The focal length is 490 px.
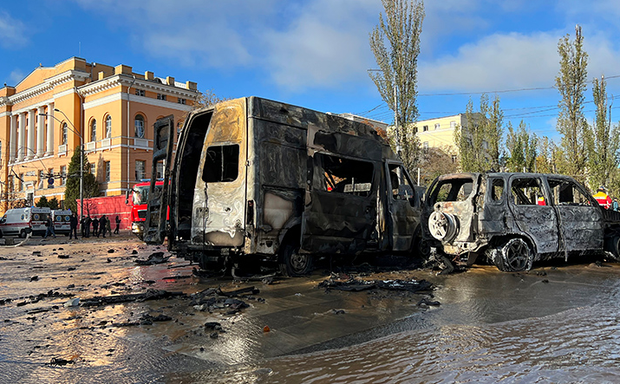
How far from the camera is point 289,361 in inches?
155

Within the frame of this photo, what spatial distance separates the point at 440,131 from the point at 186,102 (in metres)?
43.7

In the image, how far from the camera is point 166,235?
28.5ft

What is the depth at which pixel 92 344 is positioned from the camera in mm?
4471

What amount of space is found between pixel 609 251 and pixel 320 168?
245 inches

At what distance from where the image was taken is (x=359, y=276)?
8723 mm

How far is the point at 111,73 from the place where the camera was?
2161 inches

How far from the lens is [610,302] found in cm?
620

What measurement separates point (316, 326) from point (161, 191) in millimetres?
5176

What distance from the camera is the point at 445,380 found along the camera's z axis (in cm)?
348

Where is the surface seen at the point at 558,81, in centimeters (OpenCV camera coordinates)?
(1361, -605, 2750)

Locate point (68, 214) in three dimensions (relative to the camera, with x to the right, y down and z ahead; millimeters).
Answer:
(-17362, 1616, 34090)

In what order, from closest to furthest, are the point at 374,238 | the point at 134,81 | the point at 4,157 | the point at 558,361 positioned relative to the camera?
the point at 558,361 < the point at 374,238 < the point at 134,81 < the point at 4,157

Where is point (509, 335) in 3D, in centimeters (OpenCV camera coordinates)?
(190, 137, 471)

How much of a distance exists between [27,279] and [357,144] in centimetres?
707

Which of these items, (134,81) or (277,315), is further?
(134,81)

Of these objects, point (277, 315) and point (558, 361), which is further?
point (277, 315)

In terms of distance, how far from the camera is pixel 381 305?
20.1 ft

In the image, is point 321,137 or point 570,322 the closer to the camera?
point 570,322

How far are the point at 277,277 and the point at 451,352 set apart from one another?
4528 mm

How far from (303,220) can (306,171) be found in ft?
2.78

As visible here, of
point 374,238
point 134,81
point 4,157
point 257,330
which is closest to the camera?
point 257,330

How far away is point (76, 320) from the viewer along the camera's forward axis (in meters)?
5.50
